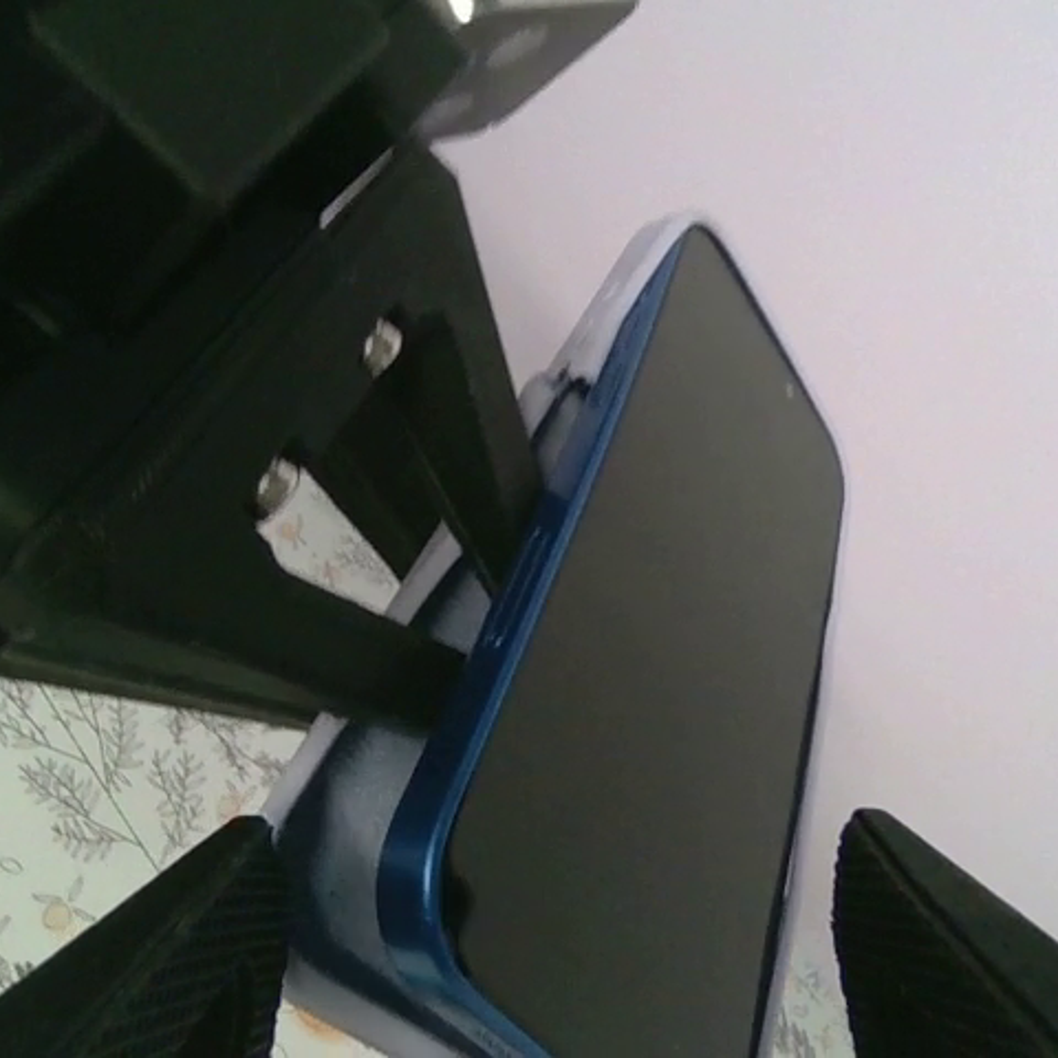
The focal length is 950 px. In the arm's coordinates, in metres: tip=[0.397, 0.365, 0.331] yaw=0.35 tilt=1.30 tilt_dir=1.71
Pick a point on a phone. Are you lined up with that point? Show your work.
Phone: at (589, 838)
Where the gripper would land if lowered straight down: (551, 885)
Offset right in the picture: about 0.006 m
Offset up in the picture: about 0.007 m
Picture right, in the arm's axes = (cos(yaw), sin(yaw)) = (cos(0.35), sin(0.35)) = (0.939, 0.343)
Picture up, in the arm's axes = (-sin(yaw), cos(yaw)) = (-0.343, 0.939)
Move = offset right * picture right + offset up * picture up = 0.006 * (0.939, 0.343) + 0.007 * (-0.343, 0.939) = (0.003, 0.009) m
Goal = tip + move = (0.397, 0.365) + (0.003, 0.009) = (0.400, 0.374) m
Distance to move = sqrt(0.003^2 + 0.009^2) = 0.009 m
Lined up (within 0.02 m)? 0.009 < 0.02, so yes
